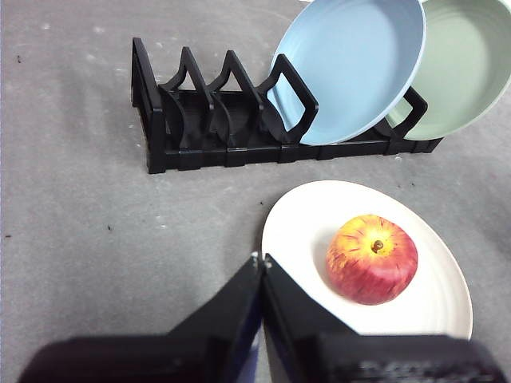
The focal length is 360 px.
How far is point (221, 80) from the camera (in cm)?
43.2
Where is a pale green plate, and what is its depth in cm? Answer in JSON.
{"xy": [464, 75], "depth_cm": 47.0}
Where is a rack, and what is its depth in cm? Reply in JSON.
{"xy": [206, 125], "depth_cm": 35.6}
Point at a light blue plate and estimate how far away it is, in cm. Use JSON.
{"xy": [355, 49], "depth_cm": 42.5}
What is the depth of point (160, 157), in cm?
35.5
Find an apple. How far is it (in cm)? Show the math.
Pixel: (371, 254)
Endpoints: (352, 299), (391, 221)
Size in the image = √((391 - 352)² + (299 - 221)²) = 87 px
Actual size ≈ 7.4 cm
Distance from the camera = focal length × actual size / size in the image = 360 × 7.4 / 87 = 30.6 cm
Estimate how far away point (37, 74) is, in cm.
41.4
